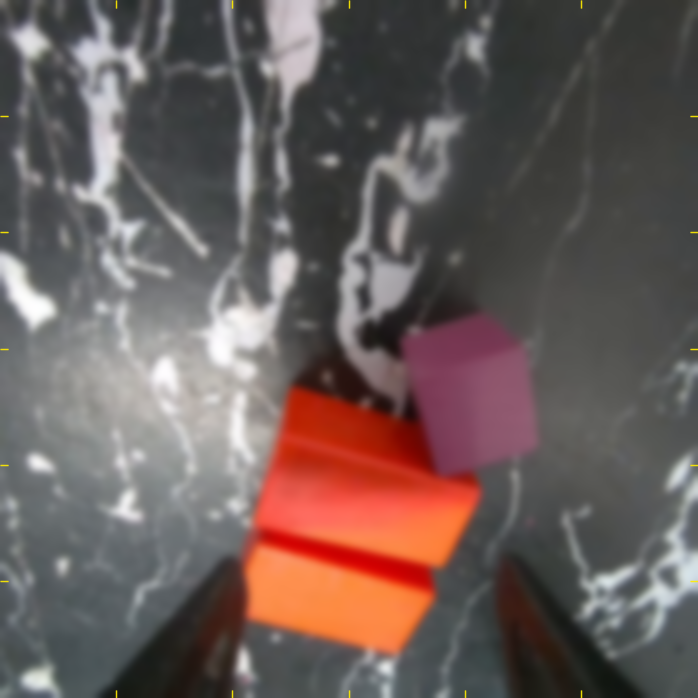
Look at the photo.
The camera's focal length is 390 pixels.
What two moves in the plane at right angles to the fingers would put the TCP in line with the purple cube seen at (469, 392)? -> right 1.8 cm, up 3.5 cm
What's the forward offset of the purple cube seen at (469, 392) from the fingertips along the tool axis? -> about 2.3 cm
